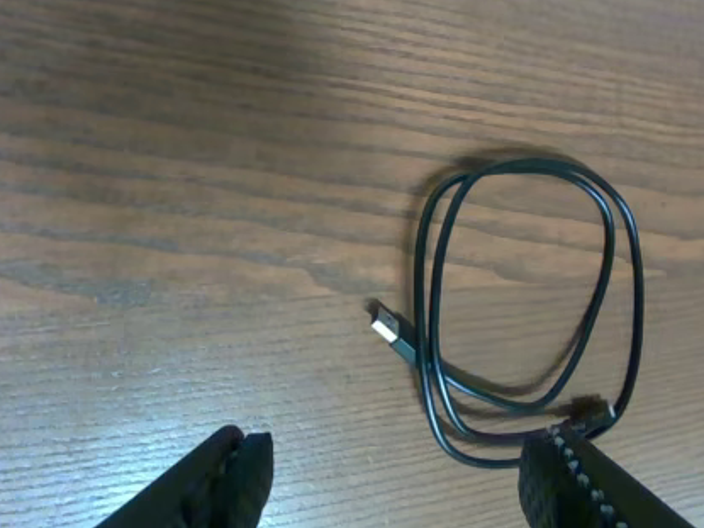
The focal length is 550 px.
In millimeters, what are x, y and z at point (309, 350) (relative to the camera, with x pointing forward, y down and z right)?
(231, 36, -17)

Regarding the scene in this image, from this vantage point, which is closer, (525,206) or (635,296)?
(525,206)

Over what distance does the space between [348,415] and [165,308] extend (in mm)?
87

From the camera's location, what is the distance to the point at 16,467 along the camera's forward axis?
195mm

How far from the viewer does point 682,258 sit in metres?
0.309

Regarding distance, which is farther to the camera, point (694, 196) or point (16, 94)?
point (694, 196)

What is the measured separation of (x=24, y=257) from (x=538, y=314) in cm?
22.0

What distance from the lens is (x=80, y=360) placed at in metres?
0.202

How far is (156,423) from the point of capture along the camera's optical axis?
0.691ft

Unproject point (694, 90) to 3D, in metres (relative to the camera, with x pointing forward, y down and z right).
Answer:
(0.317, -0.105, 0.208)

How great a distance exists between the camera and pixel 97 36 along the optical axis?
0.207m

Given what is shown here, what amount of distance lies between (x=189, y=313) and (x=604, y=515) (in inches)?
6.91

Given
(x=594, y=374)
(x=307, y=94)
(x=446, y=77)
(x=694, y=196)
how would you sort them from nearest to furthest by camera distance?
1. (x=307, y=94)
2. (x=446, y=77)
3. (x=594, y=374)
4. (x=694, y=196)

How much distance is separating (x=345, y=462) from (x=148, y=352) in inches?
3.63

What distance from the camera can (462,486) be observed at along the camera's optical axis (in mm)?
254

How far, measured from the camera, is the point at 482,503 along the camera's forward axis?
258 millimetres

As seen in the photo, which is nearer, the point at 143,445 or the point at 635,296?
the point at 143,445

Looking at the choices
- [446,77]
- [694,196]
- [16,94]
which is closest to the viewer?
[16,94]

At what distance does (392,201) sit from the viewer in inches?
9.67

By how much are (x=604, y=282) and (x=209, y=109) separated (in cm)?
21.3

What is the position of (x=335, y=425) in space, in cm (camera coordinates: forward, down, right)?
(23.4, 6.8, -0.7)

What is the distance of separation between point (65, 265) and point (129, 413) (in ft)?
0.189

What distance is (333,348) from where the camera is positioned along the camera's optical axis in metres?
0.234
